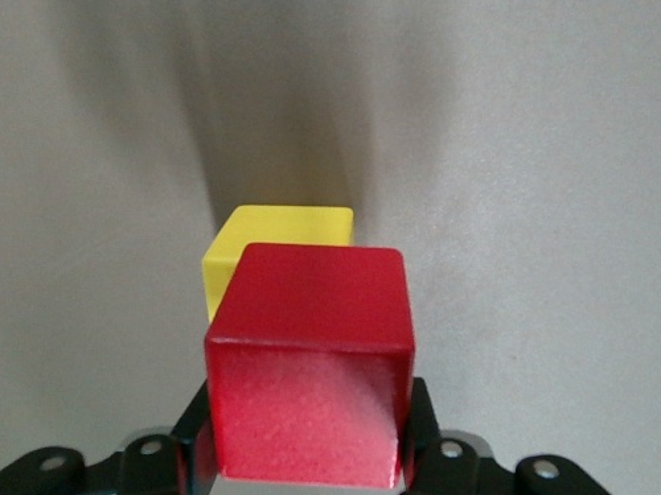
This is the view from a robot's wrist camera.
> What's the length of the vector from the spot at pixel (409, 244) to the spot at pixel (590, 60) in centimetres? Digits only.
9.8
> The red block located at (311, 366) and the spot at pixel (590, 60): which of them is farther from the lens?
spot at pixel (590, 60)
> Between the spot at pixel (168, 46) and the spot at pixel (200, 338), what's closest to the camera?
spot at pixel (168, 46)
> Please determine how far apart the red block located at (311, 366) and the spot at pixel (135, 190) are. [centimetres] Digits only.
13.6
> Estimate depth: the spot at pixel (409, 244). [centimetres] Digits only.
21.8
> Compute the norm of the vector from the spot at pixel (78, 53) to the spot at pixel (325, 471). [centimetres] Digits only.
17.4
